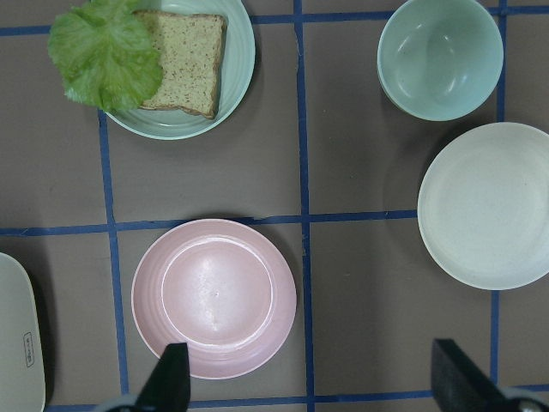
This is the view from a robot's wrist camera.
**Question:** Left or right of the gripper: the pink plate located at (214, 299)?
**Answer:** left

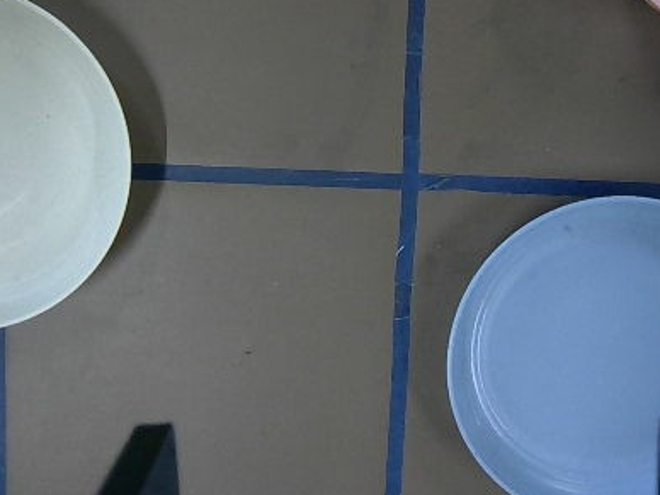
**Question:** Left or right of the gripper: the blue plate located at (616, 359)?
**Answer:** right

